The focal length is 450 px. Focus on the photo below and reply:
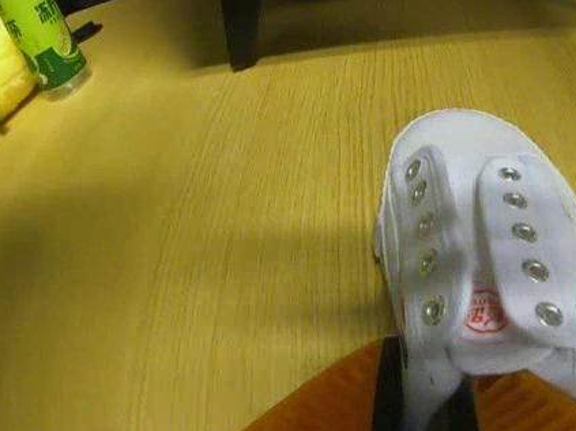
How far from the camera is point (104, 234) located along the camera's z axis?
10.40 inches

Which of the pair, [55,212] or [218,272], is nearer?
[218,272]

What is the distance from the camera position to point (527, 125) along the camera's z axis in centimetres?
22.7

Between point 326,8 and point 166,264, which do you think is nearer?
point 166,264

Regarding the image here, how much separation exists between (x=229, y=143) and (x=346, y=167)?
0.275 feet

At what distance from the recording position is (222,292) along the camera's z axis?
218 mm

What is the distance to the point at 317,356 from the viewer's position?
7.29 inches

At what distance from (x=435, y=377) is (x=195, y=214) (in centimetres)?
17.5

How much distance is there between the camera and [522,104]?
0.781 ft

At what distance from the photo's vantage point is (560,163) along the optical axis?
0.673ft

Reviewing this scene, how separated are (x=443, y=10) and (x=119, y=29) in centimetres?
38.3

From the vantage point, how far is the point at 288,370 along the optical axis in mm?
185

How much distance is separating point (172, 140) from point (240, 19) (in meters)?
0.120

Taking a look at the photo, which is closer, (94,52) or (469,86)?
(469,86)

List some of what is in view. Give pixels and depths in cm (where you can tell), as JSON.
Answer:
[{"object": "white canvas shoe", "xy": [490, 252], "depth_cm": 11.7}, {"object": "green drink bottle", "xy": [36, 16]}, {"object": "wooden table", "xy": [150, 235], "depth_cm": 25.2}]

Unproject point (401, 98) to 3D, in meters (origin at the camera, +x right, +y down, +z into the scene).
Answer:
(0.070, -0.085, 0.267)

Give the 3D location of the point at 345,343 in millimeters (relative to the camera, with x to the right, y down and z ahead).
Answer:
(22, 64, 186)

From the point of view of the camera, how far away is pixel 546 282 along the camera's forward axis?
10.9 centimetres
